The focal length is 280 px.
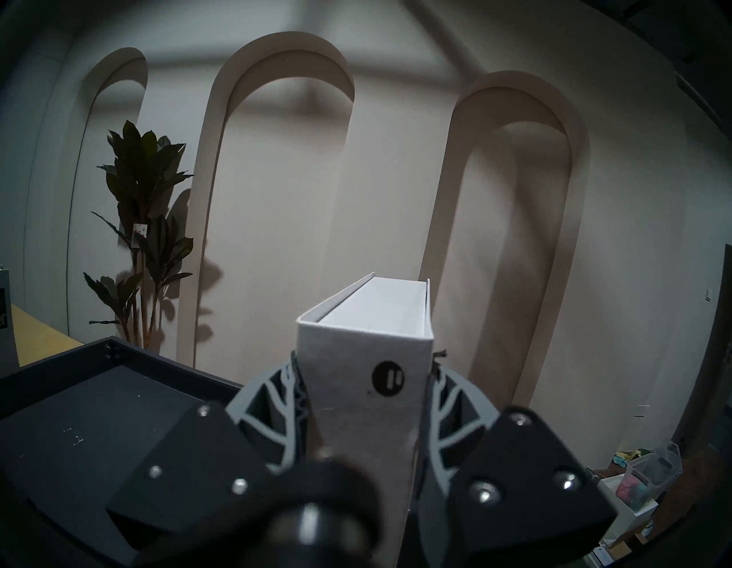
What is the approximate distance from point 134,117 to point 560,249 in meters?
2.83

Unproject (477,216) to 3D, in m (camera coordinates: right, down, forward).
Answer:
(0.655, -0.388, 1.535)

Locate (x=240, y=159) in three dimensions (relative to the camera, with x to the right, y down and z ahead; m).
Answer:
(-0.722, -0.743, 1.571)

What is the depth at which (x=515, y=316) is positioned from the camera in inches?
62.67

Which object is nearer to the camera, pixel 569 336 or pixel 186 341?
pixel 569 336

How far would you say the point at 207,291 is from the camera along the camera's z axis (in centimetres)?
170.0

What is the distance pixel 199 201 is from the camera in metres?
1.52

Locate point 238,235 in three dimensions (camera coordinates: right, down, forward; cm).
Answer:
(-74.6, -29.9, 163.6)

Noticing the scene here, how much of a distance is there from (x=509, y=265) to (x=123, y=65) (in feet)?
9.87

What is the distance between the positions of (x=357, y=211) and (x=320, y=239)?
326 millimetres

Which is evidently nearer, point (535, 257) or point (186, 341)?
point (535, 257)

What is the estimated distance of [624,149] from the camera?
48.62 inches

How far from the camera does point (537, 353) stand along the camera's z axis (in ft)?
4.90

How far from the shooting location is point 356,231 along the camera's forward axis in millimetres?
1397

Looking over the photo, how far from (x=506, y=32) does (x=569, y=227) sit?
3.672ft

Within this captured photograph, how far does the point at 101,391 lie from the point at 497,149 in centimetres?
188.2

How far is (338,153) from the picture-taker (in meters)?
1.53

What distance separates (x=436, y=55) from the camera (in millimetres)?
1250

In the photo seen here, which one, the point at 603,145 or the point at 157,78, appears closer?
the point at 603,145

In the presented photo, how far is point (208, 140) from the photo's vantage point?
145.0 centimetres

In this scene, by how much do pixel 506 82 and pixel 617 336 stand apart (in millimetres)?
1560
